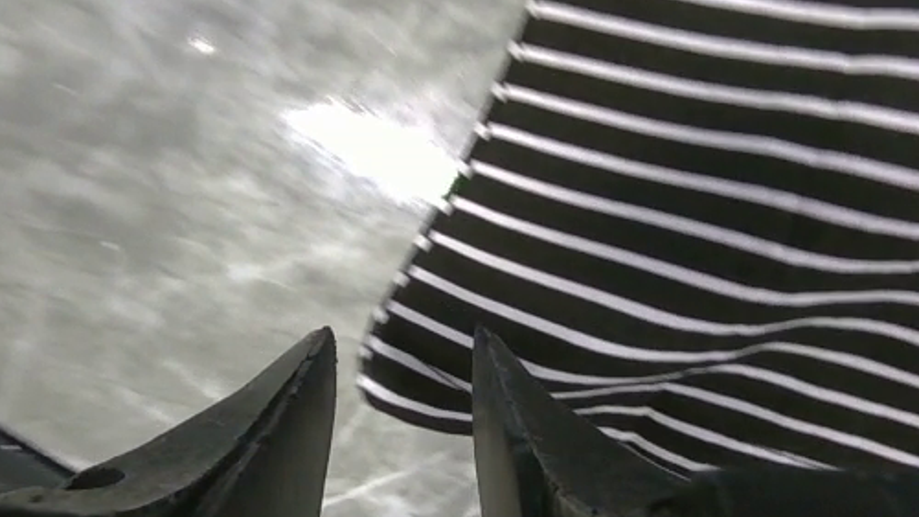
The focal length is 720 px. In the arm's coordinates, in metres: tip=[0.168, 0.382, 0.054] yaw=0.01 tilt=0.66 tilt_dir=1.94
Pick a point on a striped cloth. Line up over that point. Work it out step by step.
Striped cloth: pixel (719, 214)
Going straight down, the gripper lands at: (444, 299)
Gap right in the image ~ 0.063 m
Gap up in the image ~ 0.025 m
Image right, in the arm's axes = (cos(yaw), sin(yaw)) = (cos(0.01), sin(0.01)) = (1.000, 0.010)
Image up, in the arm's axes = (-sin(yaw), cos(yaw)) = (-0.010, 1.000)
Move = gap right * image right + gap up * image up = 0.063 * (1.000, 0.010) + 0.025 * (-0.010, 1.000) = (0.063, 0.026) m
New position = tip + move = (0.168, 0.382) + (0.063, 0.026) = (0.231, 0.408) m
Length of the move = sqrt(0.063**2 + 0.026**2) = 0.068 m
Lined up before the move (within 0.02 m)? 0.068 >= 0.02, so no
